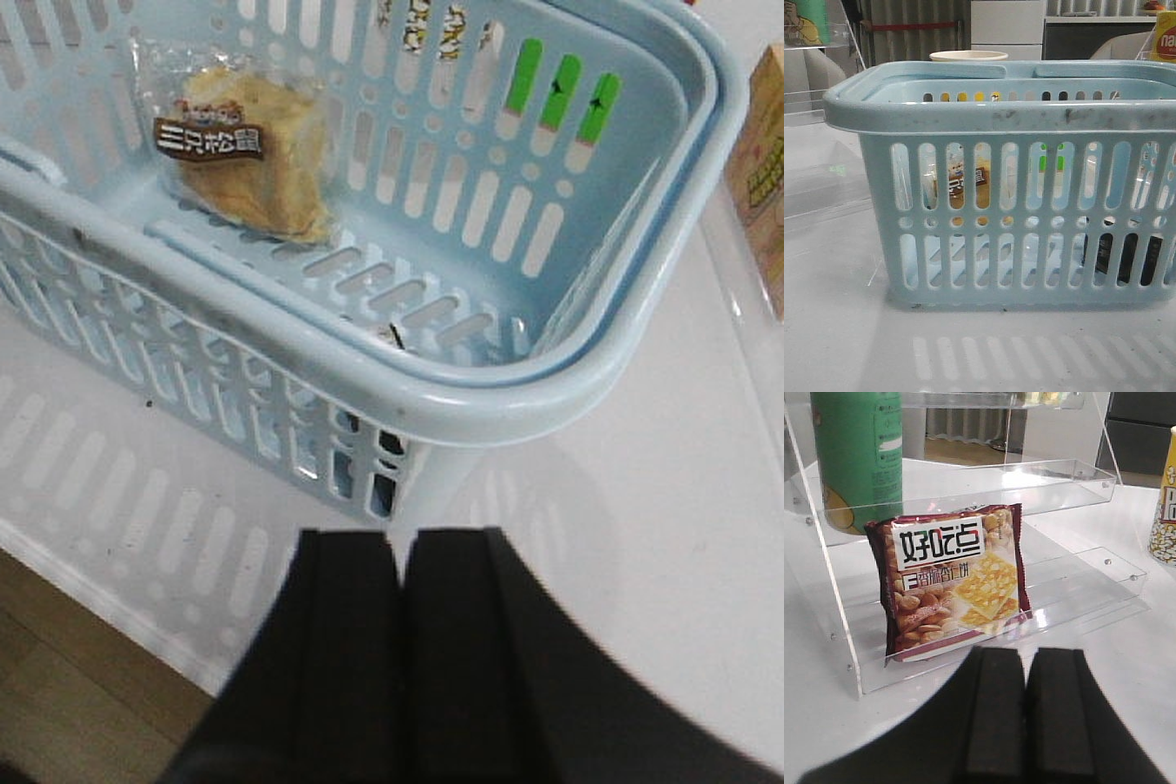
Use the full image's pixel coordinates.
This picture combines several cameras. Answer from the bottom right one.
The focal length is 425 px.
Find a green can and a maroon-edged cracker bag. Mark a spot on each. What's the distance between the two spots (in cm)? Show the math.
Green can: at (859, 455), depth ~ 33.1 cm
Maroon-edged cracker bag: at (953, 586), depth ~ 36.9 cm
Gap across the image ~ 12.0 cm
Depth gap = 36.9 - 33.1 = 3.8 cm
Straight-line distance = sqrt(gap across the image**2 + depth gap**2) = sqrt(12.0**2 + 3.8**2) = 12.6 cm
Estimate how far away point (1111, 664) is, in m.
0.416
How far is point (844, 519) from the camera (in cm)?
35.1
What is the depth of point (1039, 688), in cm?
9.4
